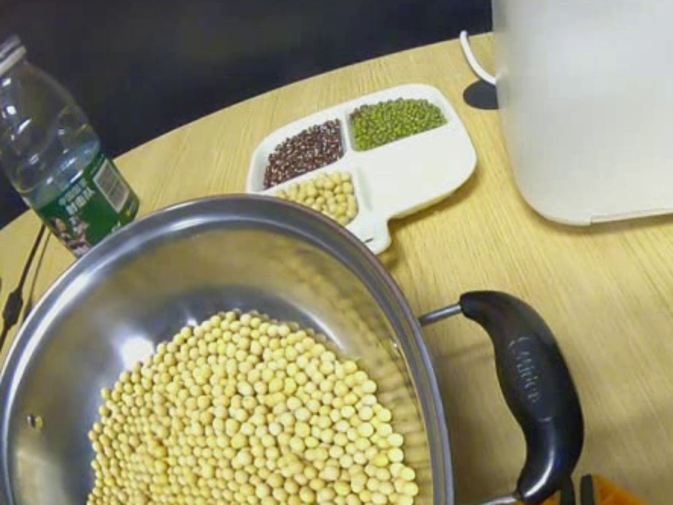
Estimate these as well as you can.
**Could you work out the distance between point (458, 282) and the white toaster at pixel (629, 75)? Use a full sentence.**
The direct distance between point (458, 282) and the white toaster at pixel (629, 75) works out to 13.7 cm.

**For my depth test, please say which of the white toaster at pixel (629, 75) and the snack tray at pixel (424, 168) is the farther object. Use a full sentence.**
Of the white toaster at pixel (629, 75) and the snack tray at pixel (424, 168), the more remote from the camera is the snack tray.

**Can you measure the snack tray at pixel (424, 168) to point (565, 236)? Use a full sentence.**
Point (565, 236) lies at a distance from the snack tray at pixel (424, 168) of about 10.2 cm.

